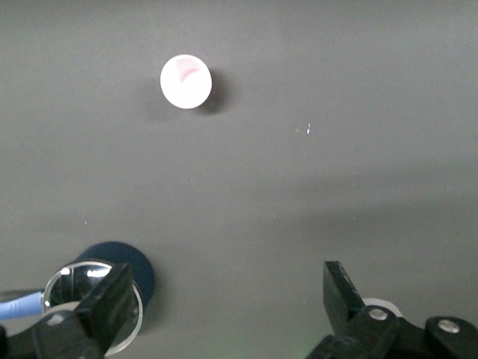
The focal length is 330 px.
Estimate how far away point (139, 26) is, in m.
0.55
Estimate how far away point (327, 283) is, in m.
0.14
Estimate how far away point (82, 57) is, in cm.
55.6
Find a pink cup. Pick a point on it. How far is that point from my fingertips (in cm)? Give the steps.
Where the fingertips would meet: at (229, 283), depth ≈ 16.4 cm
Pink cup: at (186, 82), depth ≈ 52.7 cm
Forward = object depth - fingertip depth = 52.7 - 16.4 = 36.3 cm
Right of the fingertips ≈ -9.1 cm
Down from the fingertips ≈ -18.7 cm
Distance = √(forward² + right² + down²) = √(36.3² + (-9.1)² + (-18.7)²) = 41.8 cm
